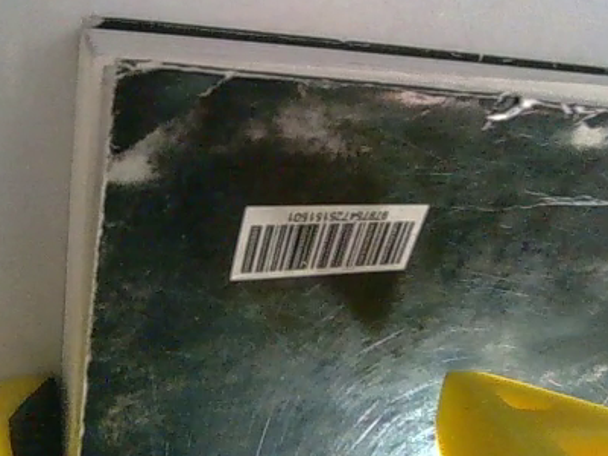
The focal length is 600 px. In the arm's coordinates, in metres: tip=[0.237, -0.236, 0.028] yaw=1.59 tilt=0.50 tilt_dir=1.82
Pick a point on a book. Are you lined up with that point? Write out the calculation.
Book: pixel (361, 348)
Spot straight below the gripper: (249, 402)
Offset right in the image: about 0.014 m
Offset up in the image: about 0.011 m
Image right, in the arm's axes = (cos(yaw), sin(yaw)) = (cos(1.59), sin(1.59)) = (-0.019, 1.000)
Image up, in the arm's axes = (-sin(yaw), cos(yaw)) = (-1.000, -0.019)
Move = offset right * image right + offset up * image up = 0.014 * (-0.019, 1.000) + 0.011 * (-1.000, -0.019) = (-0.011, 0.014) m
Goal = tip + move = (0.237, -0.236) + (-0.011, 0.014) = (0.226, -0.222) m
Distance to move = sqrt((-0.011)^2 + 0.014^2) = 0.018 m
Lined up (within 0.02 m)? 0.018 < 0.02, so yes
